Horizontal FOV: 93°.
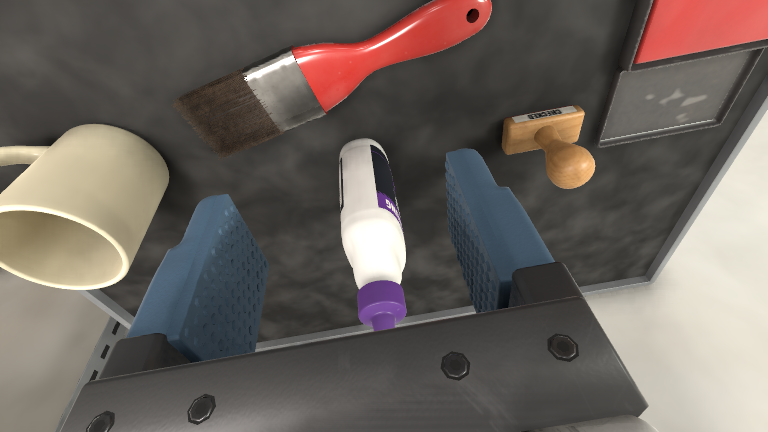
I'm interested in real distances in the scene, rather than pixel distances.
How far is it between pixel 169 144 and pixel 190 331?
0.253 meters

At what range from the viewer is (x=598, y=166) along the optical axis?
35.2cm

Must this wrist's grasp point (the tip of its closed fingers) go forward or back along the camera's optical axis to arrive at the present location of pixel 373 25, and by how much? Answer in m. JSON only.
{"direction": "forward", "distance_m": 0.112}

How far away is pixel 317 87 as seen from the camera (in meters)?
0.253

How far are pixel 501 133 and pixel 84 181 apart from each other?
305 mm

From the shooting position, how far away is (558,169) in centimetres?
25.8

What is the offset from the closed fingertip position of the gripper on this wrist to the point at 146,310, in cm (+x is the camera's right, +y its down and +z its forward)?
(-4.4, 2.3, -4.4)

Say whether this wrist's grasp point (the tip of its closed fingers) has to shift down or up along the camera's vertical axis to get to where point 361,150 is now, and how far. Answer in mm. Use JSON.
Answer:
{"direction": "up", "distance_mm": 51}

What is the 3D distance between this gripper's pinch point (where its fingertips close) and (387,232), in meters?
0.104

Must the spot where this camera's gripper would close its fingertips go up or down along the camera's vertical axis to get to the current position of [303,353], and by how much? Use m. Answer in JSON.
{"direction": "down", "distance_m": 0.026}

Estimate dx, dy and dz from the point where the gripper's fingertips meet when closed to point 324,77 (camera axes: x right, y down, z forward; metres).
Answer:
(-0.028, -0.094, 0.118)

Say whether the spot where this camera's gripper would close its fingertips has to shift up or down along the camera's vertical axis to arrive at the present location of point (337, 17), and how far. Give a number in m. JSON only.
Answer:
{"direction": "up", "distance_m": 0.129}

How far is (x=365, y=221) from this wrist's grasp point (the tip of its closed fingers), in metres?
0.101

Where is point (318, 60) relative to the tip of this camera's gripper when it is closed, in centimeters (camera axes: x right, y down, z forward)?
(-3.1, -10.2, 11.0)

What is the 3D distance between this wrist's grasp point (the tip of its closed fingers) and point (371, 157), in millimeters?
155

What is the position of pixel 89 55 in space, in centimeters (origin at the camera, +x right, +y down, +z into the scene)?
(-19.3, -10.5, 23.8)

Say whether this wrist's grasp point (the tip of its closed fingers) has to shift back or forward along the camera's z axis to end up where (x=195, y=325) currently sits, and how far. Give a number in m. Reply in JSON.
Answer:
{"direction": "back", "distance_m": 0.043}

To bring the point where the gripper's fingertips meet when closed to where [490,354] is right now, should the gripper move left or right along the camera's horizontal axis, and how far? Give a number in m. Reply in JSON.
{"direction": "right", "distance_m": 0.031}

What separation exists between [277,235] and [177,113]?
0.482 feet

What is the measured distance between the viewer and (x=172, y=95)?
262 mm
